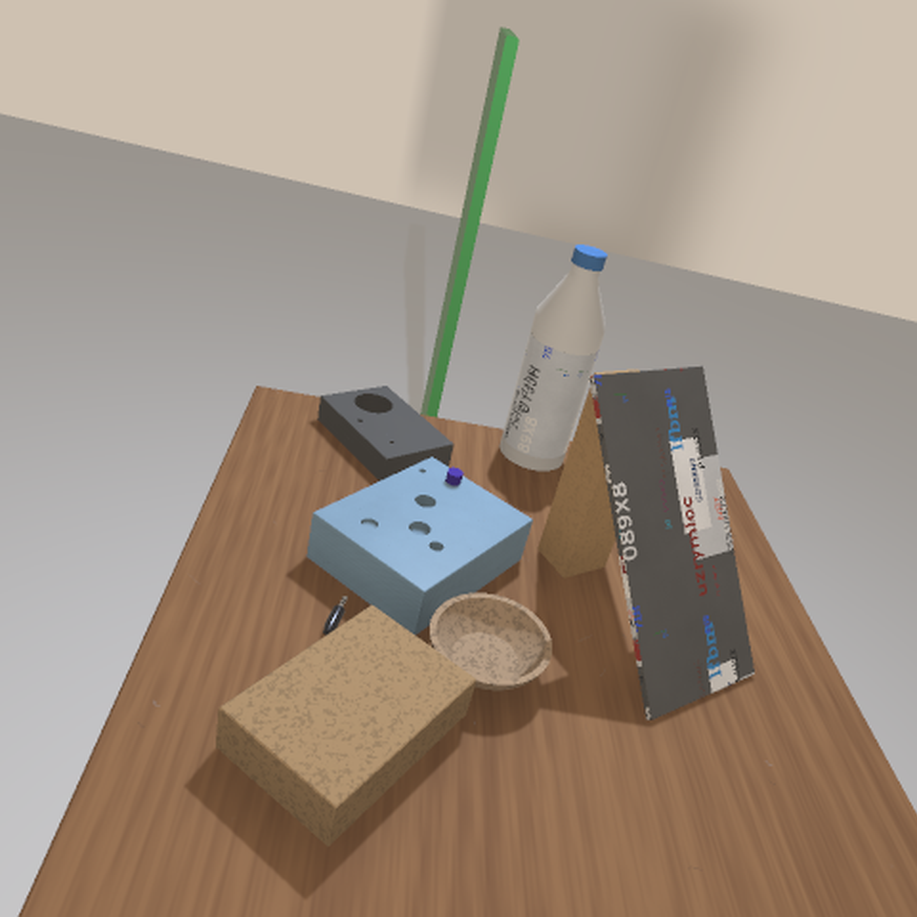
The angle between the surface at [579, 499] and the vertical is 1 deg.
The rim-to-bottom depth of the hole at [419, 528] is 0.6 cm.
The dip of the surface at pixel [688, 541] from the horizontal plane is 50 deg.
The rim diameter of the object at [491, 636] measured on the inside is 7.6 cm.
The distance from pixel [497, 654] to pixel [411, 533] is 10.8 cm.
